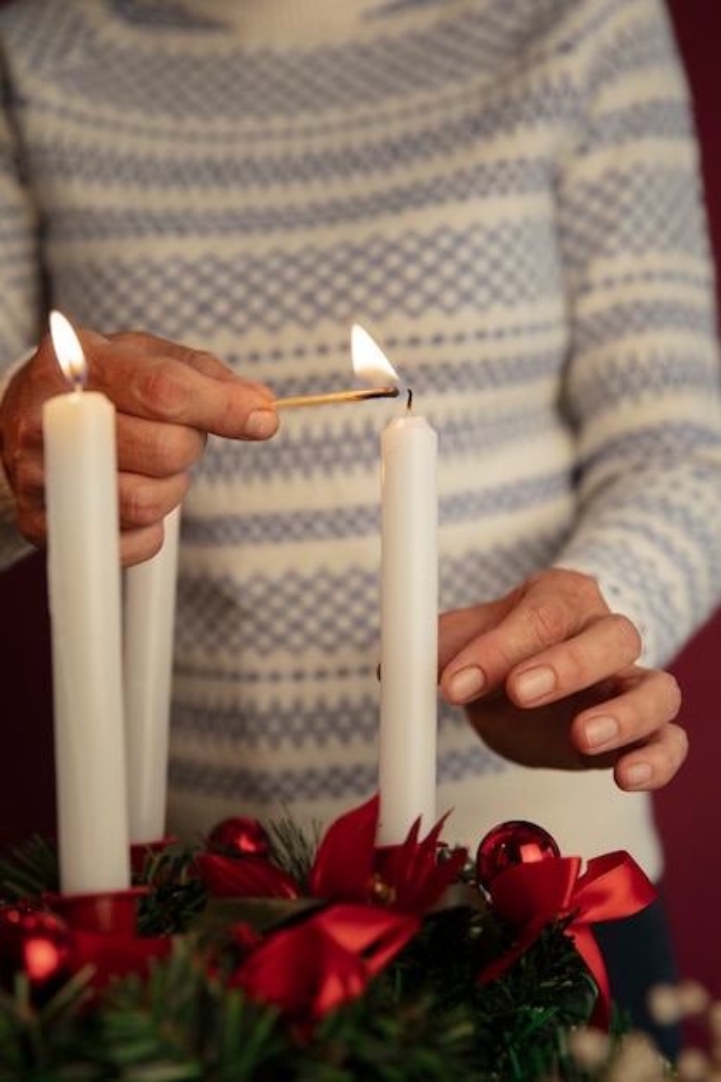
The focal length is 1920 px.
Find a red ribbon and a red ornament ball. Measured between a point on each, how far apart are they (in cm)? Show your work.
Red ribbon: at (324, 960), depth: about 63.2 cm
Red ornament ball: at (512, 849), depth: about 74.4 cm
Difference across the image: about 7.3 cm
Depth difference = 74.4 - 63.2 = 11.2 cm
Straight-line distance = sqrt(difference across the image^2 + depth difference^2) = sqrt(7.3^2 + 11.2^2) = 13.4 cm
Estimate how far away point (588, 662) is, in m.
0.835
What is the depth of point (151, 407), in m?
0.790
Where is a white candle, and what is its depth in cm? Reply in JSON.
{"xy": [85, 630], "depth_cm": 63.6}
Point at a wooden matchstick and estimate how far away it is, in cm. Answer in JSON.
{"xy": [334, 398], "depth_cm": 69.0}
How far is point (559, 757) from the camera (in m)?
0.935
